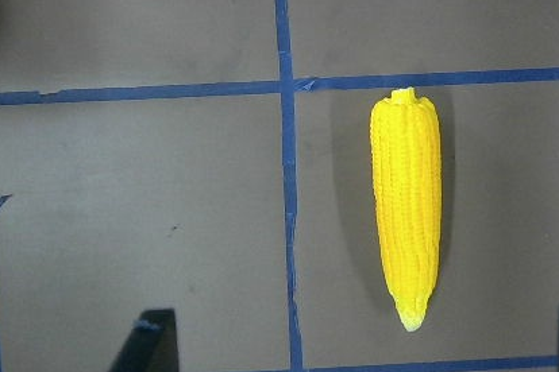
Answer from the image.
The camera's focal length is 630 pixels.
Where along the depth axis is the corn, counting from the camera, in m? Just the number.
0.448

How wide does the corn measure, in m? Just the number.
0.048

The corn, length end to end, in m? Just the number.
0.187

